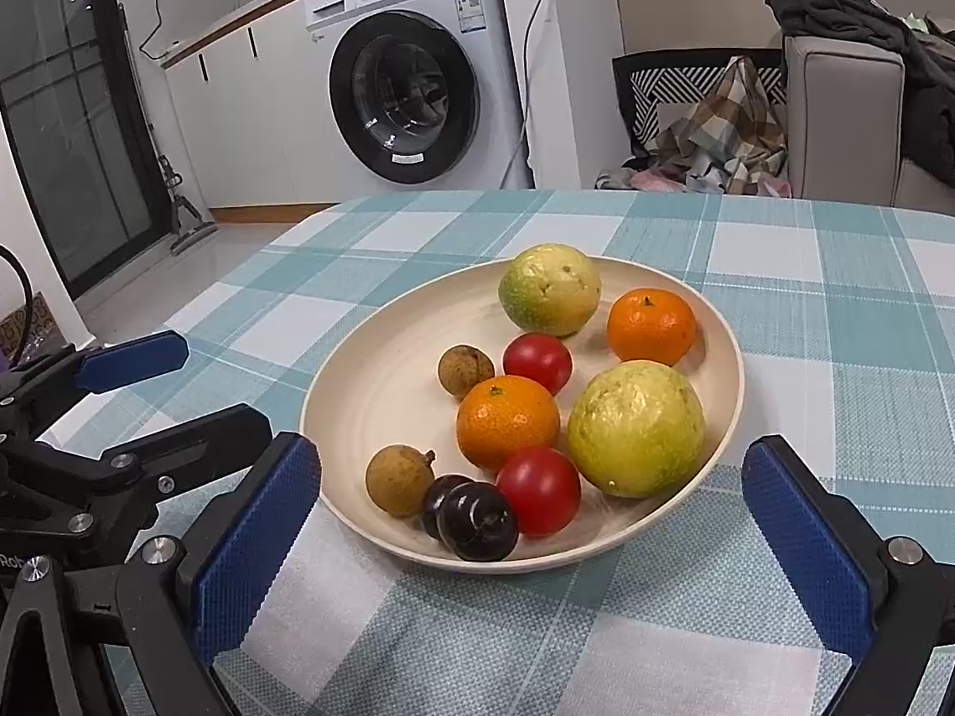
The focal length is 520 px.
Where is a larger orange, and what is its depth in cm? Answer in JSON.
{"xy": [509, 413], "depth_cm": 18.7}
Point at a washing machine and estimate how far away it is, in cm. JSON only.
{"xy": [421, 106], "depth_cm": 145.7}
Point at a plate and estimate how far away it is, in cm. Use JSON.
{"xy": [374, 394], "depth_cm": 25.3}
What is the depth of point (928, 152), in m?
0.651
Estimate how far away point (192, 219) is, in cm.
206.4
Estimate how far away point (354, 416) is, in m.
0.238
